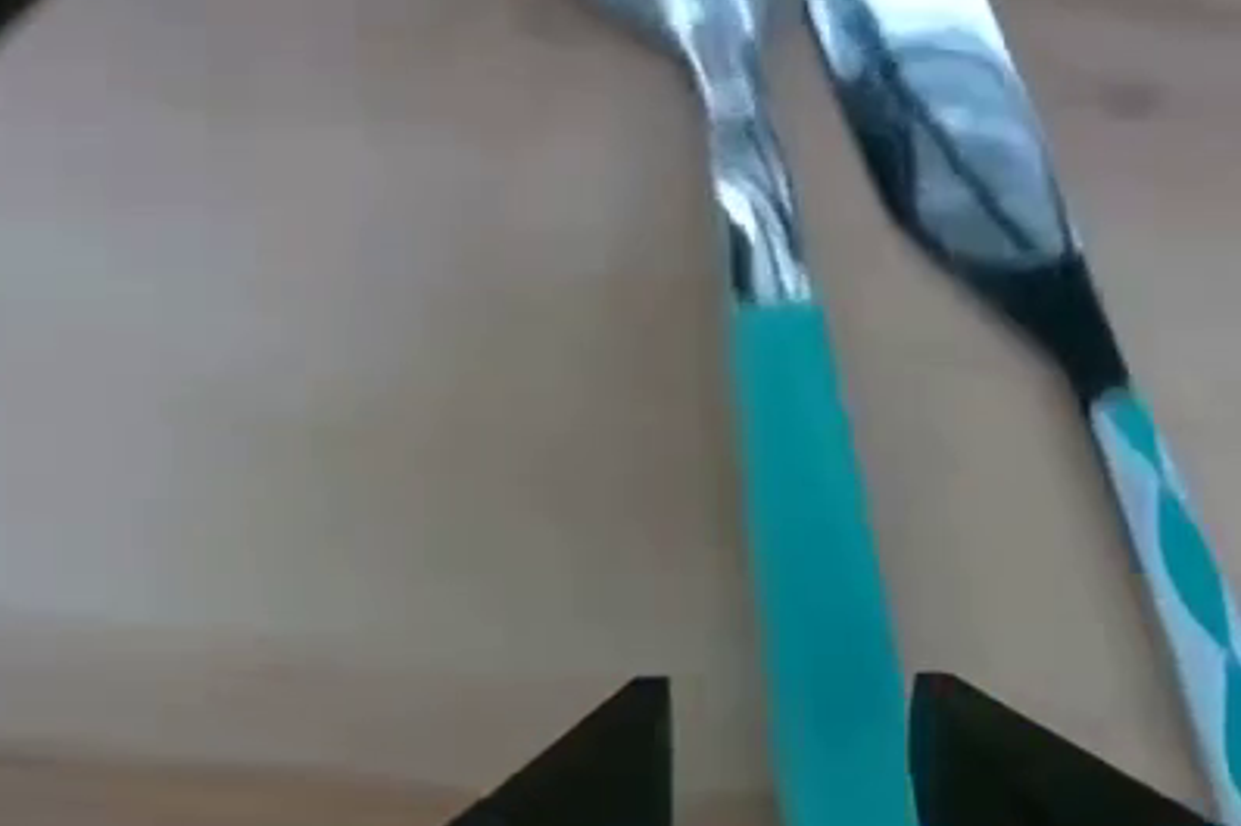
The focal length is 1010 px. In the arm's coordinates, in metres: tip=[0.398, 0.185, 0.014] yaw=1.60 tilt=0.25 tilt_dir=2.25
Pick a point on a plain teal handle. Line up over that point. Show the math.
Plain teal handle: at (806, 724)
Going straight down, the gripper lands at: (773, 680)
Error right in the image: about 0.004 m
Error up in the image: about -0.006 m
Image right, in the arm's axes = (cos(yaw), sin(yaw)) = (cos(1.60), sin(1.60)) = (-0.029, 1.000)
Image up, in the arm's axes = (-sin(yaw), cos(yaw)) = (-1.000, -0.029)
Move = error right * image right + error up * image up = 0.004 * (-0.029, 1.000) + (-0.006) * (-1.000, -0.029) = (0.006, 0.004) m
Goal = tip + move = (0.398, 0.185) + (0.006, 0.004) = (0.404, 0.189) m
Length of the move = sqrt(0.006^2 + 0.004^2) = 0.007 m
Lined up before moving (within 0.02 m)? 0.007 < 0.02, so yes
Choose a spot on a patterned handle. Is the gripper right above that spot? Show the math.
Patterned handle: at (1205, 649)
Going straight down, the gripper lands at: (773, 680)
Error right in the image: about 0.062 m
Error up in the image: about -0.002 m
Image right, in the arm's axes = (cos(yaw), sin(yaw)) = (cos(1.60), sin(1.60)) = (-0.029, 1.000)
Image up, in the arm's axes = (-sin(yaw), cos(yaw)) = (-1.000, -0.029)
Move = error right * image right + error up * image up = 0.062 * (-0.029, 1.000) + (-0.002) * (-1.000, -0.029) = (0.000, 0.062) m
Goal = tip + move = (0.398, 0.185) + (0.000, 0.062) = (0.398, 0.247) m
Length of the move = sqrt(0.000^2 + 0.062^2) = 0.062 m
Lined up (within 0.02 m)? 0.062 >= 0.02, so no
